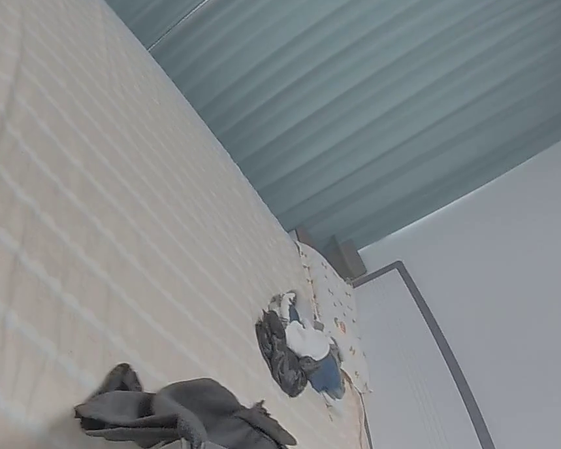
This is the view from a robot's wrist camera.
The distance from the camera to the spot at pixel (364, 54) minus the distance to the spot at pixel (198, 150) comes out to 0.6 m.
